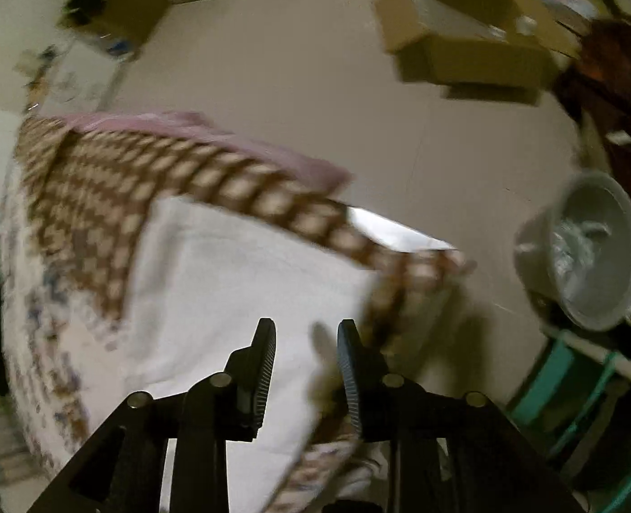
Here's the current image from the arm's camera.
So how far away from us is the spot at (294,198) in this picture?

about 21.0 cm

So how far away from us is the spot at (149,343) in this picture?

about 19.8 cm

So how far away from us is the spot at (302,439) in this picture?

about 18.1 cm

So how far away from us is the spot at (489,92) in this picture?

about 61.3 cm

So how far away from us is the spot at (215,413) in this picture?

about 6.3 cm

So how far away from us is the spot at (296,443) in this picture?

about 18.1 cm

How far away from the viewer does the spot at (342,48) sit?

about 80.0 cm

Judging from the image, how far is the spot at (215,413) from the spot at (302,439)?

about 15.6 cm

